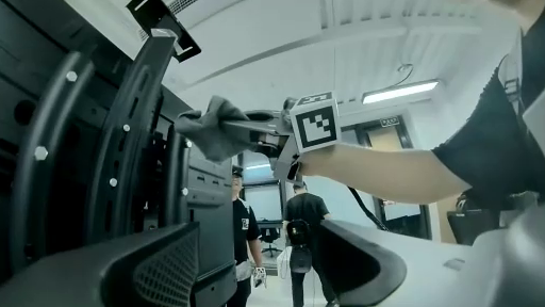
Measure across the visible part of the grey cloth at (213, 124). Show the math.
True size ≈ 10.8 cm
Edge pixels: (196, 109), (242, 151)
Size in pixels = √((242 − 196)² + (151 − 109)²) = 62 px
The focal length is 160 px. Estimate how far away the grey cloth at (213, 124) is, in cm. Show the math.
Depth = focal length × true size / size in pixels = 160 × 10.8 / 62 = 27.9 cm
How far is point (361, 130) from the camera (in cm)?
296.3
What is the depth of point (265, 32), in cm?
117.5
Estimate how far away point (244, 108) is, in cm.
283.4
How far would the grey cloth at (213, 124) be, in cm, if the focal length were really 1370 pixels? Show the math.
Depth = focal length × true size / size in pixels = 1370 × 10.8 / 62 = 238.6 cm
